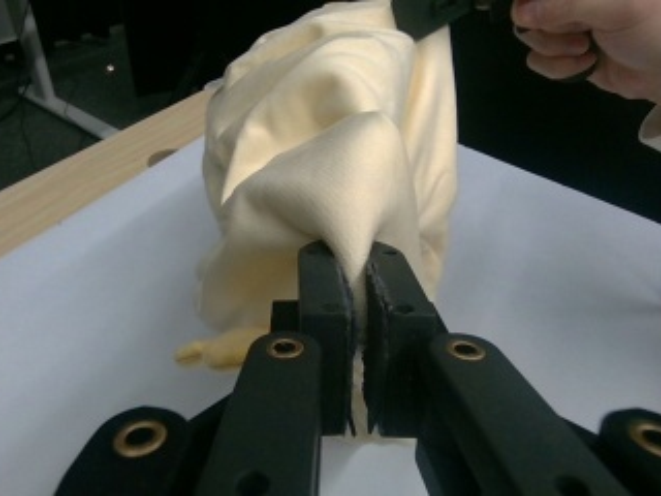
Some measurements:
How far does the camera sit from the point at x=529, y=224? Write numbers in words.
forty-nine centimetres

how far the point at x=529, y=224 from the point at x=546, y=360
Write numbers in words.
seventeen centimetres

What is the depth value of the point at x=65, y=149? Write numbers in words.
one hundred fifty centimetres

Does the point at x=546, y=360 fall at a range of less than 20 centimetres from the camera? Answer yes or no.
no

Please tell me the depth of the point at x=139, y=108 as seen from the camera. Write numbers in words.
one hundred seventy-three centimetres

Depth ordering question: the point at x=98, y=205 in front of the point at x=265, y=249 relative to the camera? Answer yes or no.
no

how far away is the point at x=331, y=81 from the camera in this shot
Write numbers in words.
fifteen centimetres

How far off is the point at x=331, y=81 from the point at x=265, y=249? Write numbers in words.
six centimetres

